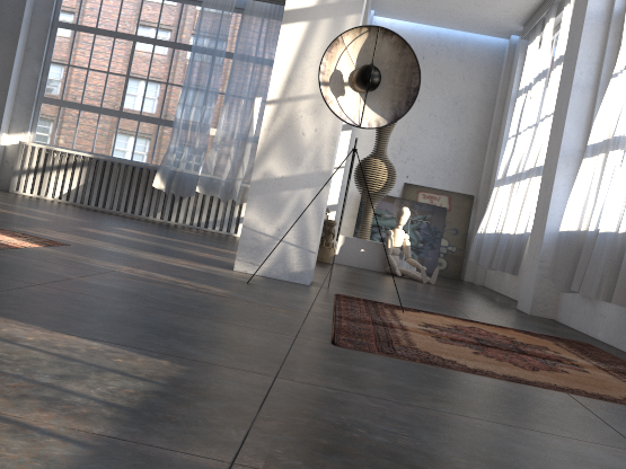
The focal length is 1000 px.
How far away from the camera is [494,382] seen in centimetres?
392

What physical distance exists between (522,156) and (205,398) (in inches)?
432

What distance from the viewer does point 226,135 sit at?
16093 mm

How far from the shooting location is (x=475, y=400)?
3349 mm

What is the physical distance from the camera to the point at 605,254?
23.8 feet

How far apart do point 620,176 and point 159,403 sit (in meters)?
5.79

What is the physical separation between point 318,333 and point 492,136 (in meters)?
12.0

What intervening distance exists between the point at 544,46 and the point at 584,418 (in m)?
10.2

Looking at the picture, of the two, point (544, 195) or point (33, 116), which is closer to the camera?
point (544, 195)

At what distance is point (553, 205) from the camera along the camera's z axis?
9.53 meters

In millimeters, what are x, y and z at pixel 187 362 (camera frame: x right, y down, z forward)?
(-371, 378, 2963)

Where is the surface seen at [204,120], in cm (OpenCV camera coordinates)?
(-178, -188, 1623)

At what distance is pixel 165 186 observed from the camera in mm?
15715

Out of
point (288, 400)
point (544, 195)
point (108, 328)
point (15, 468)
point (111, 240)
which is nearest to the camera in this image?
point (15, 468)

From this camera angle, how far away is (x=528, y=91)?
45.4 feet

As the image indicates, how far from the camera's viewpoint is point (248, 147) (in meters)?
16.0

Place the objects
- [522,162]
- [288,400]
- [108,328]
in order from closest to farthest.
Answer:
1. [288,400]
2. [108,328]
3. [522,162]

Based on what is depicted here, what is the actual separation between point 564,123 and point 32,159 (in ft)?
31.9

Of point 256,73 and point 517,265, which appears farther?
point 256,73

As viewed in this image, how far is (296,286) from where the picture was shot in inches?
279

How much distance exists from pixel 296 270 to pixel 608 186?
2.59 metres

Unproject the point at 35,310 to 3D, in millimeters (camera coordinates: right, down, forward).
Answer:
(-948, 260, 3398)

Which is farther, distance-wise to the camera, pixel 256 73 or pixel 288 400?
pixel 256 73
